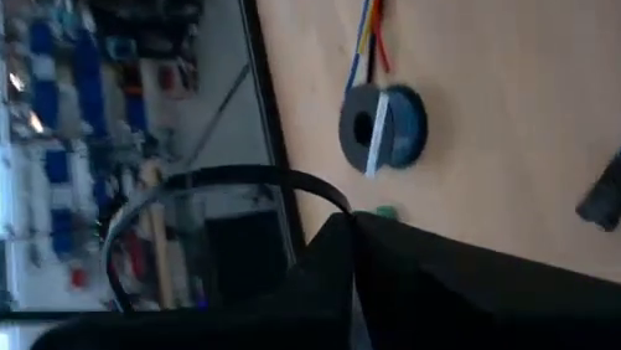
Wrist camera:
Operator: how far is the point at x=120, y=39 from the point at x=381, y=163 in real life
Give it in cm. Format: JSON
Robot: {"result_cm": 412.8}
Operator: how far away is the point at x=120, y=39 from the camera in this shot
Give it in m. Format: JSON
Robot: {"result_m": 3.760}
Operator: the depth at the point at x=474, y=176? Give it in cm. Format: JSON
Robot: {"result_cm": 25.6}
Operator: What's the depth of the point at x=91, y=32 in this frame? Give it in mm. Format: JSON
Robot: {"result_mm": 3676}
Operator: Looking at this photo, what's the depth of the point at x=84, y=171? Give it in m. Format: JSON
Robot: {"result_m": 3.747}
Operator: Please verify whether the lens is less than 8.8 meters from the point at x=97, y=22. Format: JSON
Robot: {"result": true}
